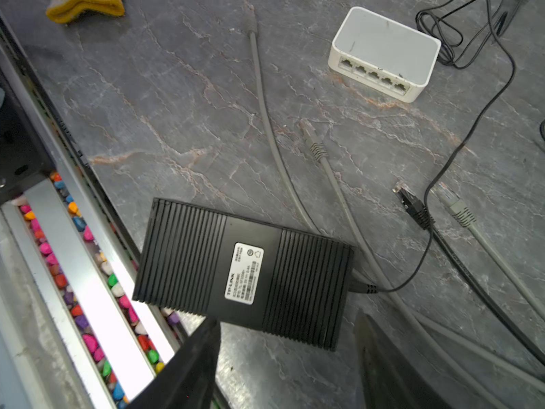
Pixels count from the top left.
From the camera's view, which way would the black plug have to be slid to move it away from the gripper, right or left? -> Right.
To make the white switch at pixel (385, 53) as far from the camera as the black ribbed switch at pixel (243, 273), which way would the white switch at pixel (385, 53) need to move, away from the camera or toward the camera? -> Toward the camera.
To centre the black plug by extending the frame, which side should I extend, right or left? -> Right.
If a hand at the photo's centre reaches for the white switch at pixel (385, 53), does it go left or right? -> Right.
